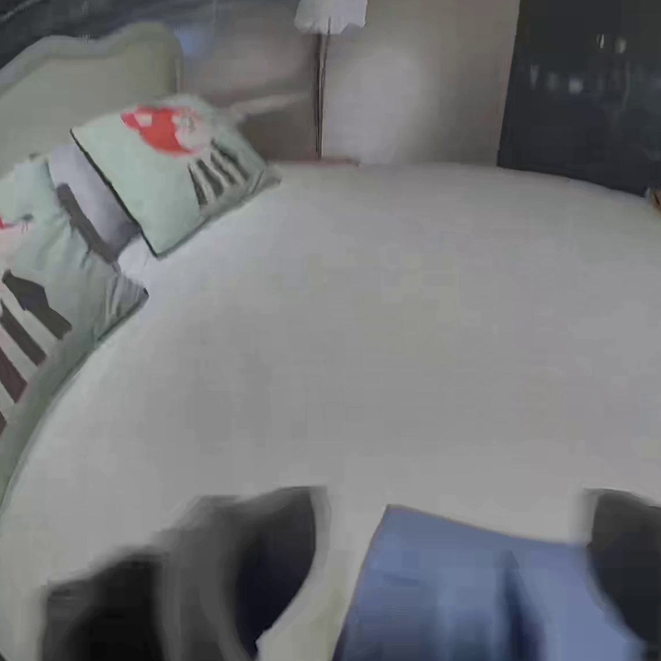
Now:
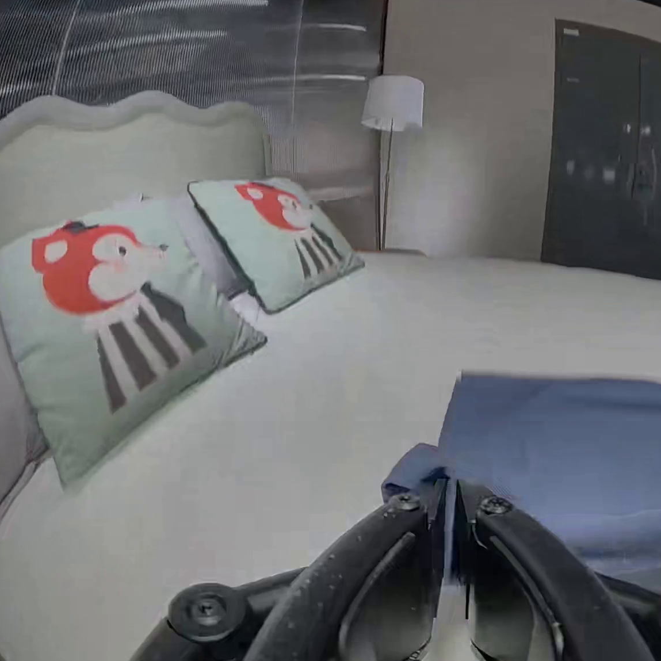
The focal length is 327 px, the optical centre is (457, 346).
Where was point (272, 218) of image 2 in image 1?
[162, 144]
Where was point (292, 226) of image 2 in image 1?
[186, 148]
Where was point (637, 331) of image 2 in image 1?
[603, 262]
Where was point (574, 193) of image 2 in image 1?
[536, 99]
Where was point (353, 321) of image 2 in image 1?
[242, 257]
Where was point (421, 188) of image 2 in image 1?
[365, 92]
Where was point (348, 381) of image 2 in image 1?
[215, 351]
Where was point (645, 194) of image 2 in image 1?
[615, 108]
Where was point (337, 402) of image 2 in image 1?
[197, 386]
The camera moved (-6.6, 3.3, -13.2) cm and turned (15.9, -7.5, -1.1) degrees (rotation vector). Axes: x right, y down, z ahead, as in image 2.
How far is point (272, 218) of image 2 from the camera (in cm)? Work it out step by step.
Match in image 1: (162, 144)
Lens distortion: too large to triangulate
Estimated depth ≈ 69.1 cm
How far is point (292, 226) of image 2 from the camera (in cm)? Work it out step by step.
Match in image 1: (186, 148)
Lens distortion: too large to triangulate
Estimated depth ≈ 73.6 cm
